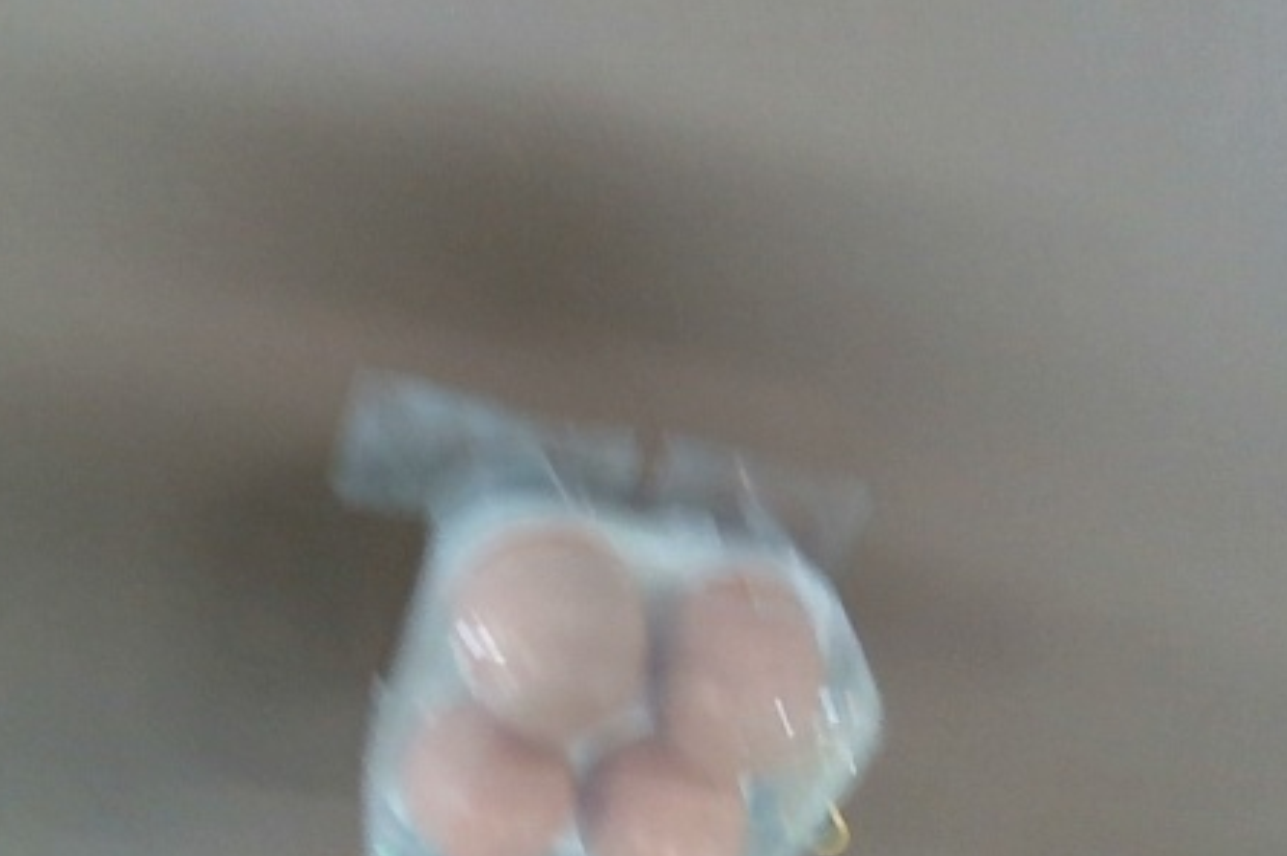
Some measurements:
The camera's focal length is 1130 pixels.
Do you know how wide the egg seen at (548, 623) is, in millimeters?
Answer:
That'd be about 44 mm.
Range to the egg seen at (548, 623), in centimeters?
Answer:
Maybe 24 cm.
